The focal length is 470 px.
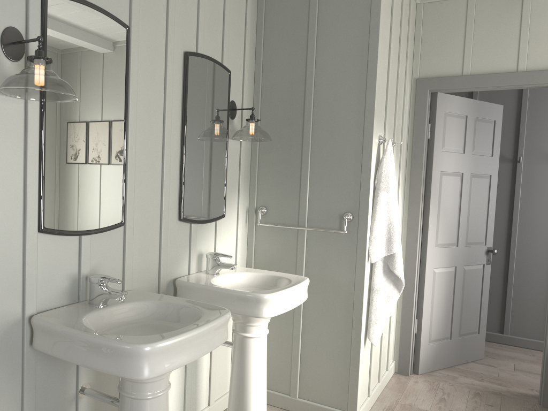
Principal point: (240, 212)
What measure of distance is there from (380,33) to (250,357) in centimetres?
186

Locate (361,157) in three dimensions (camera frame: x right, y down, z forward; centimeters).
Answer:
(67, -31, 265)

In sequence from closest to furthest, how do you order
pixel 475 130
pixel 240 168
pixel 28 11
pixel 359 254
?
pixel 28 11, pixel 359 254, pixel 240 168, pixel 475 130

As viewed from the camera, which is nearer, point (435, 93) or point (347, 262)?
point (347, 262)

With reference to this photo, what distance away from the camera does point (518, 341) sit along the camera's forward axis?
4303mm

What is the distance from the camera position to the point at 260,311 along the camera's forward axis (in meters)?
2.11

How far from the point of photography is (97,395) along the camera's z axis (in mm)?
1841

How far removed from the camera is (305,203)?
281cm

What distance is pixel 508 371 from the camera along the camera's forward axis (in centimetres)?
372

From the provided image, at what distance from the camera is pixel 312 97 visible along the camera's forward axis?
9.07ft

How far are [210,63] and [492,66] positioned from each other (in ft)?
6.60

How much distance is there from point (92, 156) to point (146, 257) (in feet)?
1.85

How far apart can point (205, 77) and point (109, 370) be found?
1.57 metres

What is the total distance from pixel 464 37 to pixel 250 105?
1634 millimetres

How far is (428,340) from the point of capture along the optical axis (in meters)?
3.59

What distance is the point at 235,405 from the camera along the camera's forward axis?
2.39 meters

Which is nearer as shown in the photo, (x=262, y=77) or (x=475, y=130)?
(x=262, y=77)

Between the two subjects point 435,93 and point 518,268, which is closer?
point 435,93

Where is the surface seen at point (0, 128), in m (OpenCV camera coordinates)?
(-0.77, -0.27, 1.52)

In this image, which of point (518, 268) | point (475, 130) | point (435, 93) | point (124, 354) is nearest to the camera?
point (124, 354)

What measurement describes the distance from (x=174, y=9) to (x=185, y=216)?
3.24ft

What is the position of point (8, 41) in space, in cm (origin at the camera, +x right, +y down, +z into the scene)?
(-75, -55, 152)

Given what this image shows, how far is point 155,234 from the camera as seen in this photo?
2226 mm
